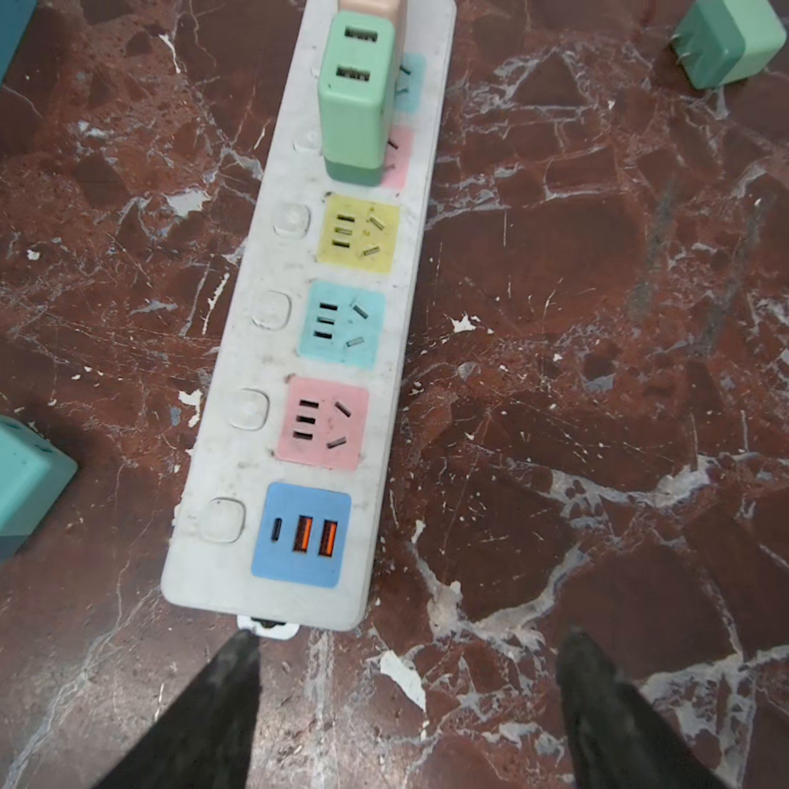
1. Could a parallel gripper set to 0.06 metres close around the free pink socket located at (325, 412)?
yep
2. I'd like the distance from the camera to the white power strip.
I'd say 0.172 metres.
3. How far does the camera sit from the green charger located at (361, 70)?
0.170 metres.
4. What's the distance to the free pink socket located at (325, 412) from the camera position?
About 0.188 metres.
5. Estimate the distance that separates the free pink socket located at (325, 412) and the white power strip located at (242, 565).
The distance is about 0.064 metres.
